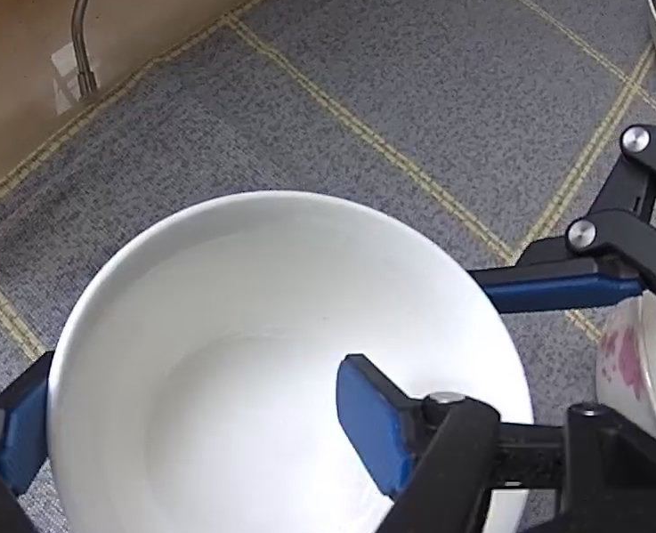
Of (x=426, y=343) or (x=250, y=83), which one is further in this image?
(x=250, y=83)

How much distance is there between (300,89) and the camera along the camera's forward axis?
0.266m

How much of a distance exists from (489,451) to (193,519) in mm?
80

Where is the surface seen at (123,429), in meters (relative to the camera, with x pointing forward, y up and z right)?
(0.137, -0.036, -0.043)

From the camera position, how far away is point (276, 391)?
159 mm

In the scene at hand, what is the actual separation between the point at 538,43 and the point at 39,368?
0.952ft

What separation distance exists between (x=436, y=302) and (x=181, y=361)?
2.50 inches

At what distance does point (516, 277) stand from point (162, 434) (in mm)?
91

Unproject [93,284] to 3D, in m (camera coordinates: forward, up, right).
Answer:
(0.133, -0.004, -0.049)

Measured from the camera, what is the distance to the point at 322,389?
0.536 ft

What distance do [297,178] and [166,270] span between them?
0.350 feet

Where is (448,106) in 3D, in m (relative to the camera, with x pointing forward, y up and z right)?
(0.283, 0.069, 0.054)

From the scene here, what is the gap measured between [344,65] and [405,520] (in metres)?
0.238

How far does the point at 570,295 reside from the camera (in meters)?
0.153

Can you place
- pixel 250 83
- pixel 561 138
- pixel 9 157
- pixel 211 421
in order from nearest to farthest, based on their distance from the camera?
pixel 211 421 < pixel 9 157 < pixel 250 83 < pixel 561 138

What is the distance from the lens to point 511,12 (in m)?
0.325

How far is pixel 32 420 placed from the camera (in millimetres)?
113

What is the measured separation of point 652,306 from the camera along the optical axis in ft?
0.861

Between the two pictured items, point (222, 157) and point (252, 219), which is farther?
point (222, 157)

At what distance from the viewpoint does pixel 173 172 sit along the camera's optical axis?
0.236m

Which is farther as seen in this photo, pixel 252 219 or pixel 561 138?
pixel 561 138

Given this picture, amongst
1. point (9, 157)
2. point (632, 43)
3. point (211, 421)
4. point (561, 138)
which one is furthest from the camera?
point (632, 43)

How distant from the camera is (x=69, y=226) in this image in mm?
216
